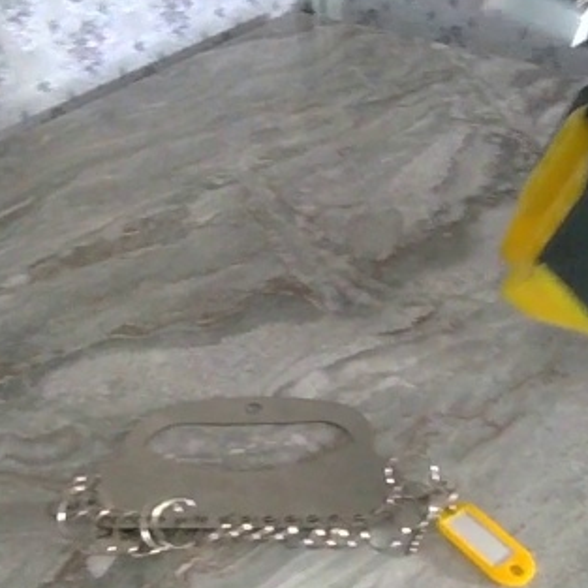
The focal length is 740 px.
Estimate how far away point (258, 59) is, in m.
0.745
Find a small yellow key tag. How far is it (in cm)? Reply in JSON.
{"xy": [487, 545], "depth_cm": 31.5}
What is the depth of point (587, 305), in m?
0.243
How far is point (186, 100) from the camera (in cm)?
68.0
